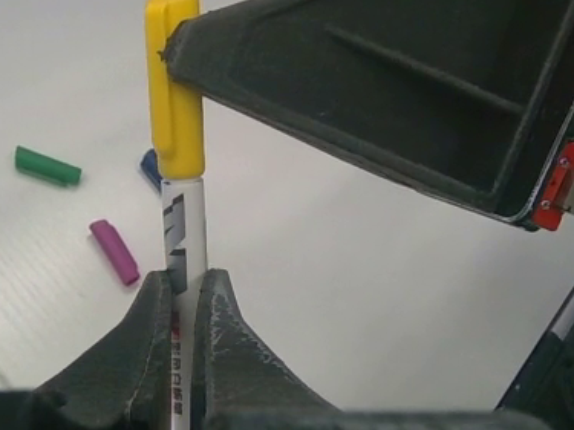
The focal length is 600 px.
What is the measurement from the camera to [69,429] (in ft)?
0.132

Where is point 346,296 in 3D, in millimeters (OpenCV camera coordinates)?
(38, 52, 397)

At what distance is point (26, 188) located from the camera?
0.345 metres

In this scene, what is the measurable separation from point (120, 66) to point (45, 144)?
0.092 metres

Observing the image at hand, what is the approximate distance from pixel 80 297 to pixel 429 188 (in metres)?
0.243

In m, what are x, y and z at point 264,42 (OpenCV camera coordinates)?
(-0.005, -0.038, 0.128)

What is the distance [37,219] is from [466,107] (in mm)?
272

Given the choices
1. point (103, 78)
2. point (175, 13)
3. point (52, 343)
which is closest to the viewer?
point (175, 13)

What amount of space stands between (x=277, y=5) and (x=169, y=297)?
0.218ft

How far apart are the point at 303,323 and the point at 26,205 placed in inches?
7.17

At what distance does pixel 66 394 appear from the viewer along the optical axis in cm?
7.3

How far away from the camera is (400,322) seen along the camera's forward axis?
0.403 m

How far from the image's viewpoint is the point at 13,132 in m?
0.361

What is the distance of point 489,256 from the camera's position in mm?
467

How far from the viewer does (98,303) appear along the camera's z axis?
0.327 metres

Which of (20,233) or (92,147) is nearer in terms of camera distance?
(20,233)

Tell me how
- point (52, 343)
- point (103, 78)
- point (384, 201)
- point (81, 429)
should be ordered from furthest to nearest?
point (384, 201)
point (103, 78)
point (52, 343)
point (81, 429)

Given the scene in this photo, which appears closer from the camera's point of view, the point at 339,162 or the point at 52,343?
the point at 52,343

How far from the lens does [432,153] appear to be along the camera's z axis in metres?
0.145

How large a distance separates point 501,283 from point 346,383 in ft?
0.528

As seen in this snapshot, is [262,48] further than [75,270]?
No

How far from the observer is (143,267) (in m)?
0.350

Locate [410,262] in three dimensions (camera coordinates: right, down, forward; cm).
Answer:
(8.6, 3.3, 43.4)
